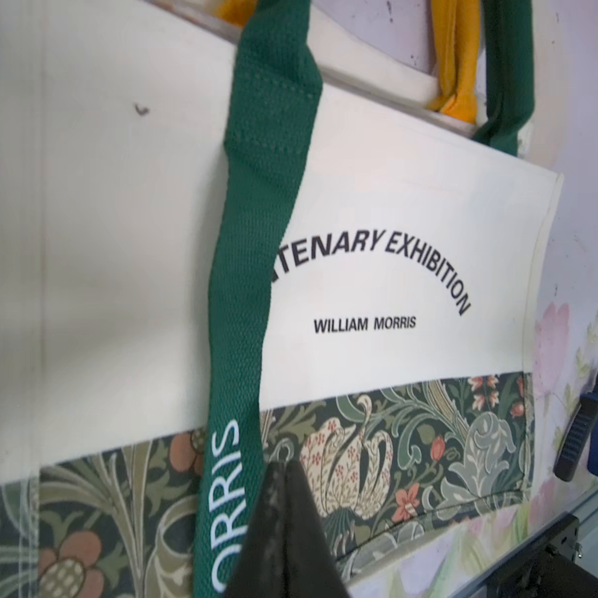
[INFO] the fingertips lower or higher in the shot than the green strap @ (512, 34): lower
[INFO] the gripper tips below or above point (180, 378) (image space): below
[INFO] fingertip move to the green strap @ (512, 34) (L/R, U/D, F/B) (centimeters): right: 14, then up: 13, then forward: 19
